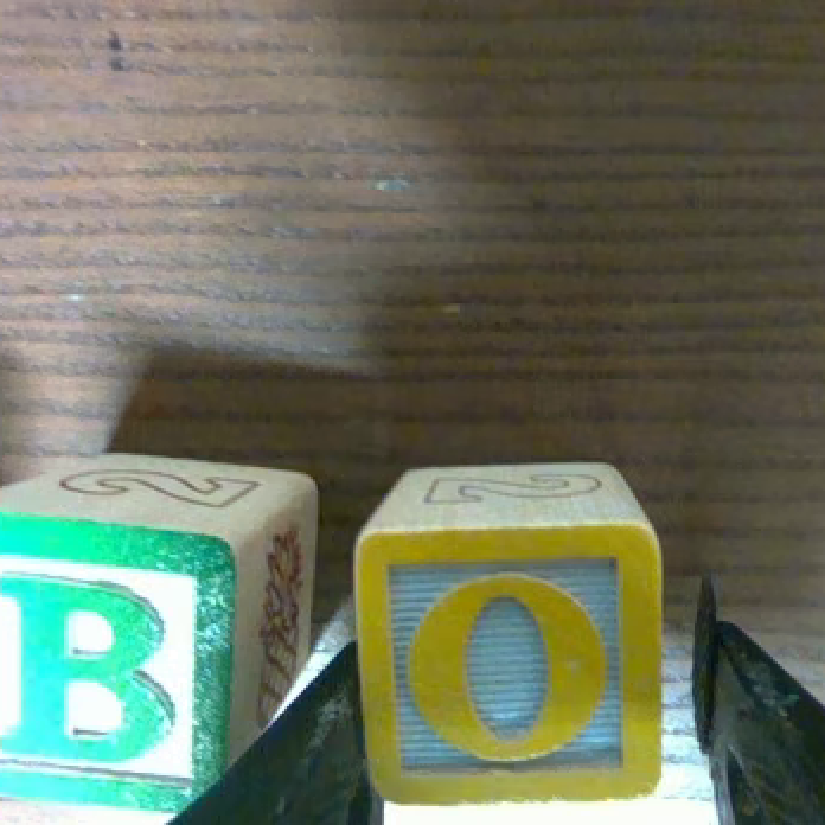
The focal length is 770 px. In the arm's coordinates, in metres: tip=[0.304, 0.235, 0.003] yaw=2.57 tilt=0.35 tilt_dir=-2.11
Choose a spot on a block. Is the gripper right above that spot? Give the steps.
Block: at (503, 548)
Spot straight below the gripper: (524, 705)
Error right in the picture ~ -0.001 m
Error up in the picture ~ 0.024 m
Picture right, in the arm's axes = (cos(yaw), sin(yaw)) = (cos(2.57), sin(2.57)) = (-0.841, 0.541)
Picture up, in the arm's axes = (-sin(yaw), cos(yaw)) = (-0.541, -0.841)
Move = error right * picture right + error up * picture up = -0.001 * (-0.841, 0.541) + 0.024 * (-0.541, -0.841) = (-0.012, -0.021) m
Goal = tip + move = (0.304, 0.235) + (-0.012, -0.021) = (0.292, 0.214) m
Length of the move = sqrt((-0.012)**2 + (-0.021)**2) = 0.024 m
Lined up (within 0.02 m)? 0.024 >= 0.02, so no
